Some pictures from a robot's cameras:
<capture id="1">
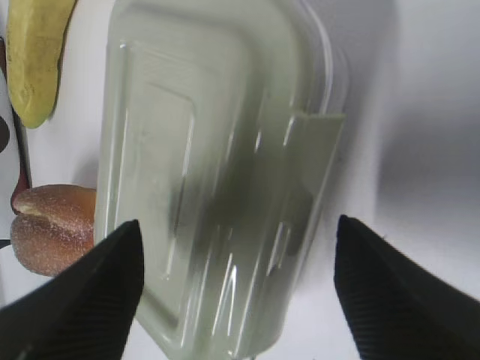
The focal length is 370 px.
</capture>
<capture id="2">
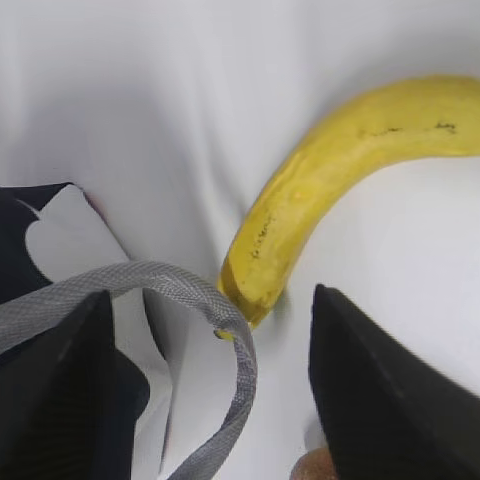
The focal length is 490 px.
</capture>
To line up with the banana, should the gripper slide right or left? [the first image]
left
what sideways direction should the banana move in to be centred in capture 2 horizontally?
left
